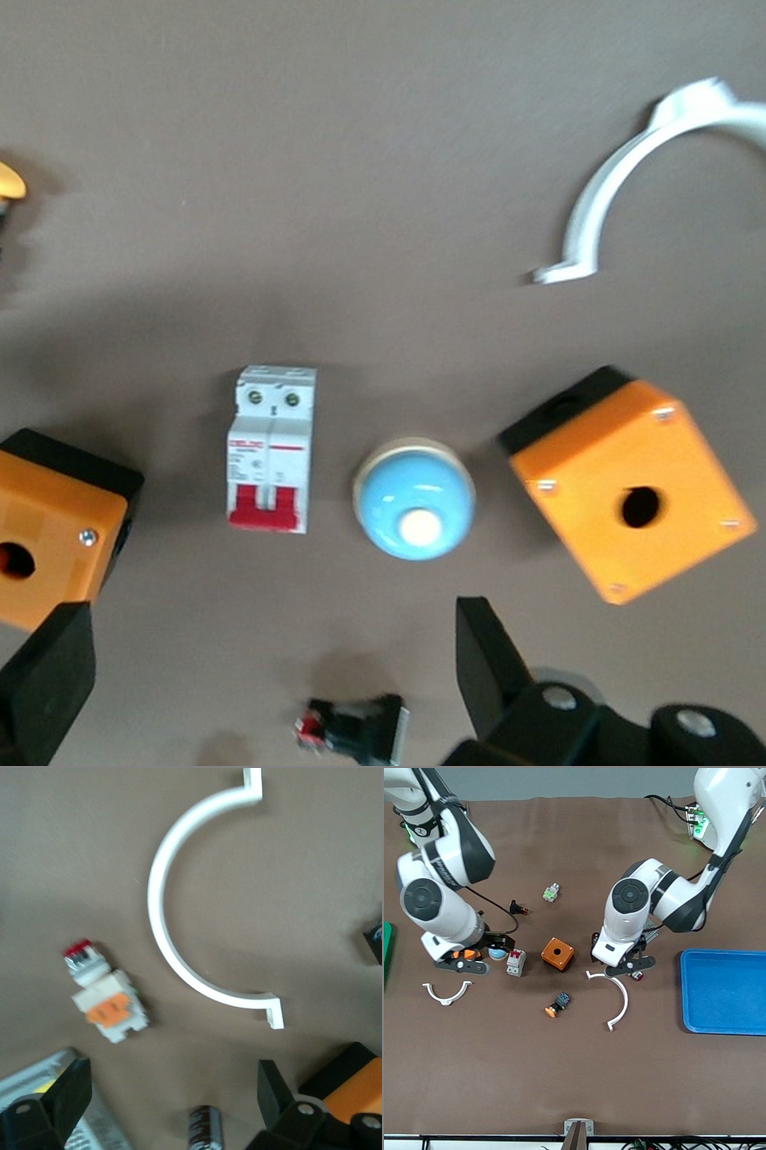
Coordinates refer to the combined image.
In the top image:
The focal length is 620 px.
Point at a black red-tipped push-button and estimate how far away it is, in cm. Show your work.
Pixel: (355, 728)
Opposite edges: (296, 730), (404, 730)
Span in pixels = 404 - 296 = 108 px
Actual span ≈ 6.5 cm
Depth = focal length × actual span / span in pixels = 620 × 6.5 / 108 = 37.3 cm
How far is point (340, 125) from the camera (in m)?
0.294
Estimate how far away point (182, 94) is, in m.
0.294
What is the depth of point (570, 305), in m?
0.313
